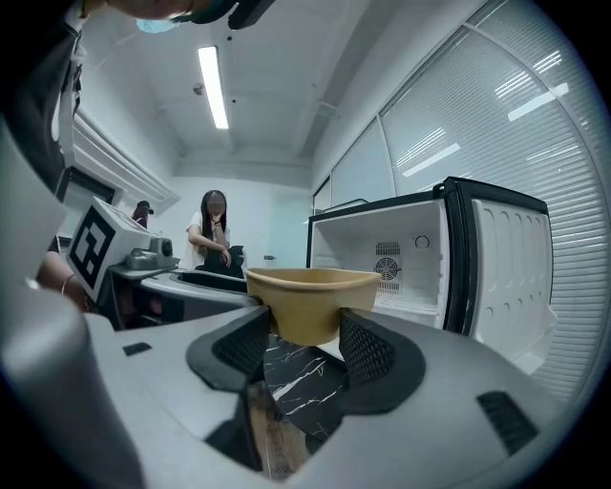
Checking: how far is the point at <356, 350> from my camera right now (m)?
Its depth is about 0.07 m.
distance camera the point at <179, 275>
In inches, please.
4 in or so.
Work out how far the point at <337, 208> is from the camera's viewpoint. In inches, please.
The camera is 18 in from the point at <337, 208>.
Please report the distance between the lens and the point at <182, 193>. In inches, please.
I'd say 85 in.
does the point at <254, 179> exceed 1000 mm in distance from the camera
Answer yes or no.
yes
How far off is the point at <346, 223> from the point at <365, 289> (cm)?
Approximately 36 cm.
